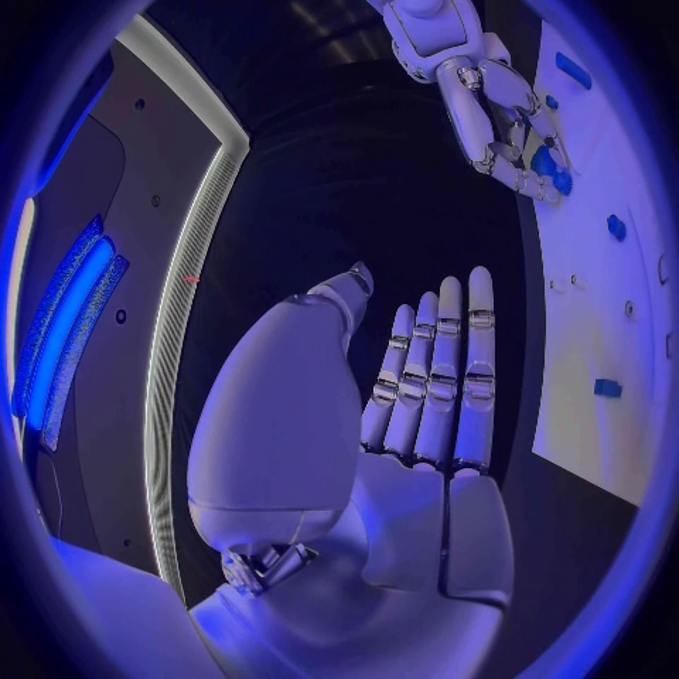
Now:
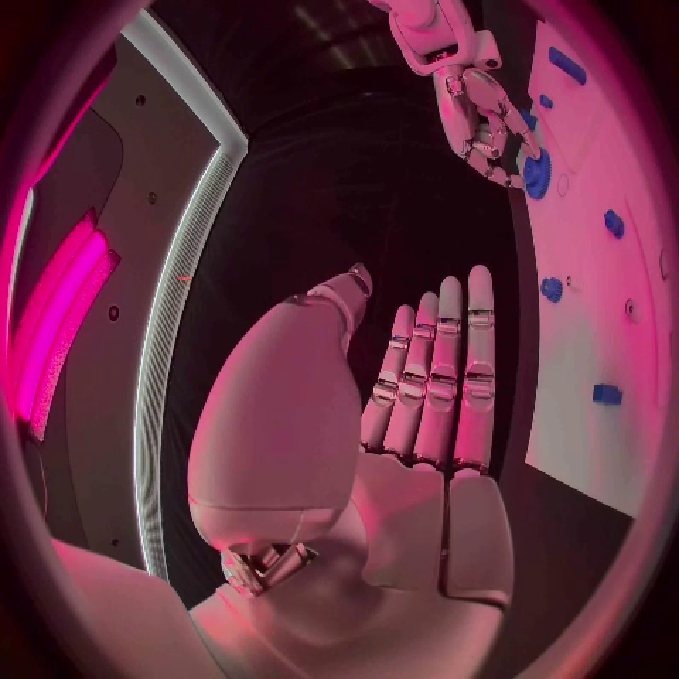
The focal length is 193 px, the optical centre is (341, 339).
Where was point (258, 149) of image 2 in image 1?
[259, 146]
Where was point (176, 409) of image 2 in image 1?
[185, 409]
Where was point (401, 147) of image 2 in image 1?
[404, 142]
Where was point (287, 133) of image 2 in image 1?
[289, 130]
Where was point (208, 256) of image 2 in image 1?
[213, 256]
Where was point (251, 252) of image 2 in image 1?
[256, 251]
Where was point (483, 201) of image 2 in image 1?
[487, 195]
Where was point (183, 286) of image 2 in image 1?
[189, 286]
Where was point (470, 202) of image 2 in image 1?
[475, 196]
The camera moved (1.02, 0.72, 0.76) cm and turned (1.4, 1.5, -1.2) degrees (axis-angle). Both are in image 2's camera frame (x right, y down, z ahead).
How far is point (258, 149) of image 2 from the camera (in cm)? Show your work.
Match in image 1: (259, 146)
Lens distortion: too large to triangulate
Estimated depth ≈ 124.0 cm
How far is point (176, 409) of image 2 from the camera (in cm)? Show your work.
Match in image 1: (185, 409)
Lens distortion: too large to triangulate
Estimated depth ≈ 87.8 cm
